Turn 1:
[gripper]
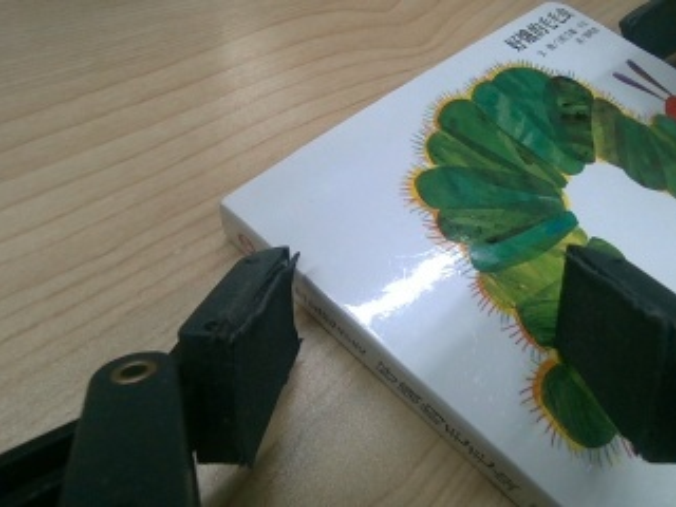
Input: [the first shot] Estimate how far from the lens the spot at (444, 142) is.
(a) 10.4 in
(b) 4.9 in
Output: b
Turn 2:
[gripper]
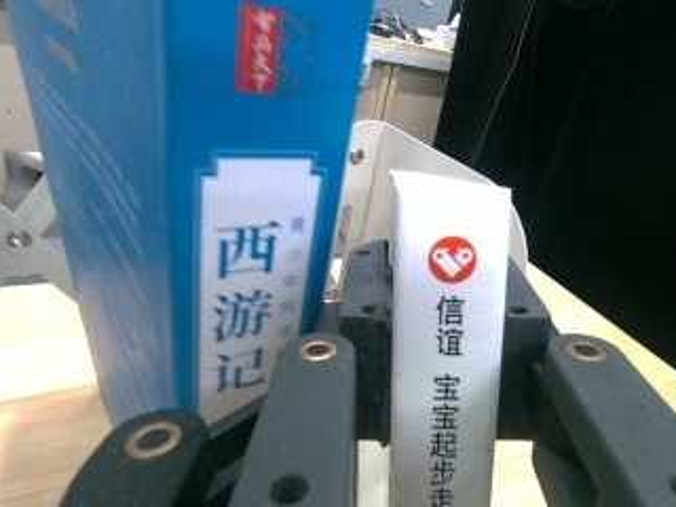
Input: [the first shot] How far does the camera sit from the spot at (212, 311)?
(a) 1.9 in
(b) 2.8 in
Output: b
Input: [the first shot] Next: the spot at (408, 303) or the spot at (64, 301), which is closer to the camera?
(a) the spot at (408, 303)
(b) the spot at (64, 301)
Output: a
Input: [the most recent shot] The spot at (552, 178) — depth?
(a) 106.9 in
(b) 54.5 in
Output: b
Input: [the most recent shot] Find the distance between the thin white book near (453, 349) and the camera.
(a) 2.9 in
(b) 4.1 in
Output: a
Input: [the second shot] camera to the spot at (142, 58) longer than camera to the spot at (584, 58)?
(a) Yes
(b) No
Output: b
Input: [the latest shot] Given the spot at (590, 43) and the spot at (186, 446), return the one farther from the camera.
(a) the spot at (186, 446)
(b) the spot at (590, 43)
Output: b
